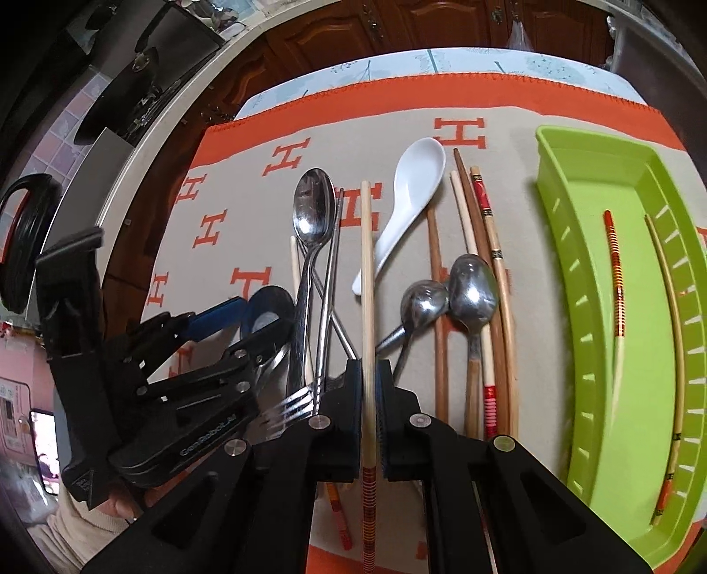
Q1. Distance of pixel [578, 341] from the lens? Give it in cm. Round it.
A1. About 12 cm

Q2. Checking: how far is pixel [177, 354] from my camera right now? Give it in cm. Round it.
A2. About 22 cm

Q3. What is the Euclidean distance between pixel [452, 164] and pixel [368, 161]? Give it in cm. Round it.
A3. About 7 cm

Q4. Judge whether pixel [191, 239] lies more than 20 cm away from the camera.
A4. Yes

